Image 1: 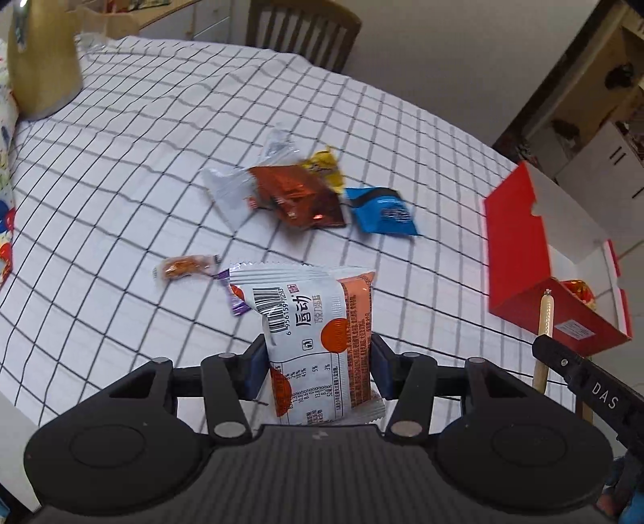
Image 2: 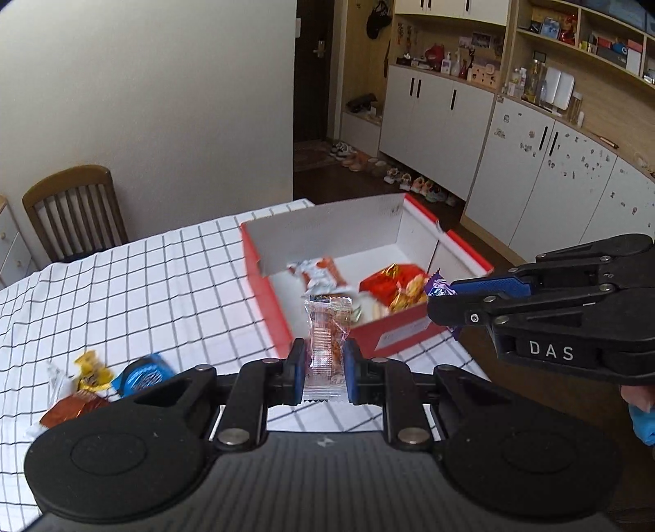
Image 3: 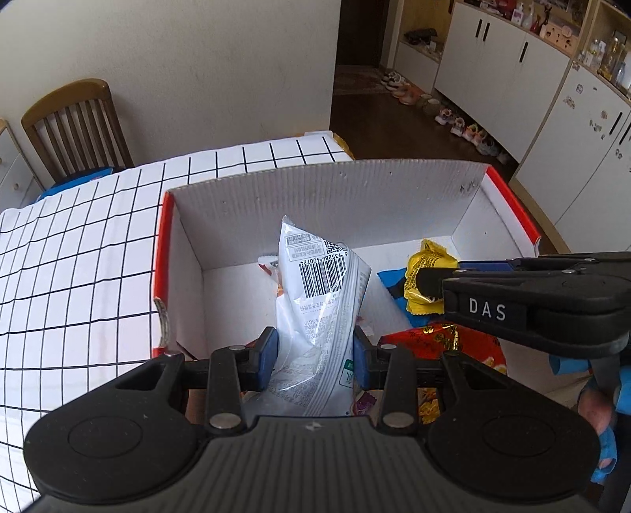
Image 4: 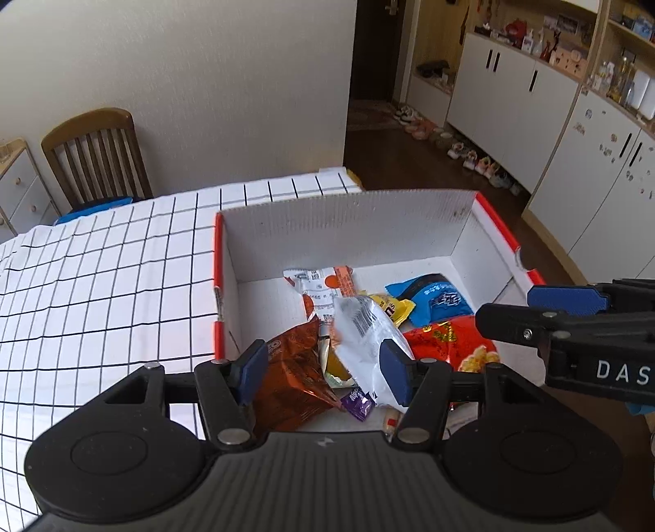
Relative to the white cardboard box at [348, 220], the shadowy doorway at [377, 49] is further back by 188 centimetres.
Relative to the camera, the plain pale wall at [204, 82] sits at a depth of 82 centimetres.
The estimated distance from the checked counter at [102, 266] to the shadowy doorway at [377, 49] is 282 centimetres.
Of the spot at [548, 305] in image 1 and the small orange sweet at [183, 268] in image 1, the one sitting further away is the small orange sweet at [183, 268] in image 1.
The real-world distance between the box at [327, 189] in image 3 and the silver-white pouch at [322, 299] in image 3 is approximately 11 centimetres.
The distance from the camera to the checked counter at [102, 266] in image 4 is 34 centimetres.
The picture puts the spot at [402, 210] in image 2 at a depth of 50 centimetres.
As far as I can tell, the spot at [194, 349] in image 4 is 29 centimetres from the camera.
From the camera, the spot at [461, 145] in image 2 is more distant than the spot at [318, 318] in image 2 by 160 centimetres.
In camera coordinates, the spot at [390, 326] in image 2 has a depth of 31 centimetres.
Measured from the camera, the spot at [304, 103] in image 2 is 268 centimetres away.
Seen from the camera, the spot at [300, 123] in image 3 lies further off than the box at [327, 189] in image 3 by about 88 centimetres.
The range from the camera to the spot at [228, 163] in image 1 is 33 centimetres.
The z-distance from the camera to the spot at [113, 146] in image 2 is 86 centimetres.
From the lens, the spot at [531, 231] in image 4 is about 157 centimetres away.
